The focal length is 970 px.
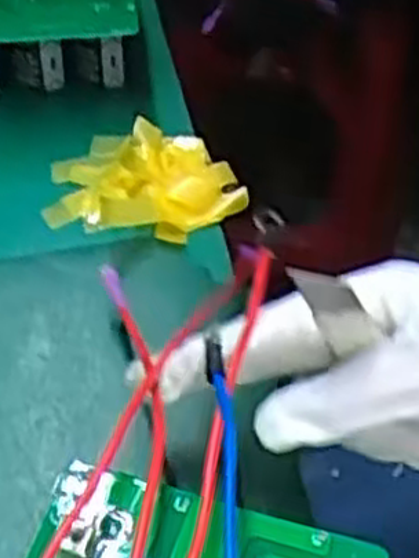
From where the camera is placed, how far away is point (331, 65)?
1.156 meters

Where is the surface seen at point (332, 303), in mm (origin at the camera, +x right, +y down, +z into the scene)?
(40, 8, 319)

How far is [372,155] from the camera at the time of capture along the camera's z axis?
1329 mm

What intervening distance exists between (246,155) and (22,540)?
40.23 inches

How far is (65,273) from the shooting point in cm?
45.7

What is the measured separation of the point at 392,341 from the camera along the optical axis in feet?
1.082

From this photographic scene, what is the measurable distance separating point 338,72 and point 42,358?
0.840 m

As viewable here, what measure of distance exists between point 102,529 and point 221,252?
7.26 inches

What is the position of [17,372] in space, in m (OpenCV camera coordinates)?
(-0.085, 0.041, 0.423)

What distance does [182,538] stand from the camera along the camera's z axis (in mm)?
310

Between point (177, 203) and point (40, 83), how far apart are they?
12.2cm

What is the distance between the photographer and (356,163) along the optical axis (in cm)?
134.0

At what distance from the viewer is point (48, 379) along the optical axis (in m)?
0.419

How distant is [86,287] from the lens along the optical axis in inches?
17.72

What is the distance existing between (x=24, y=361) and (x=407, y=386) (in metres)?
0.183

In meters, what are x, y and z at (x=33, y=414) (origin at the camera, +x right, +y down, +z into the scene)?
(-0.074, 0.057, 0.407)

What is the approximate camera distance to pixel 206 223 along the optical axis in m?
0.472
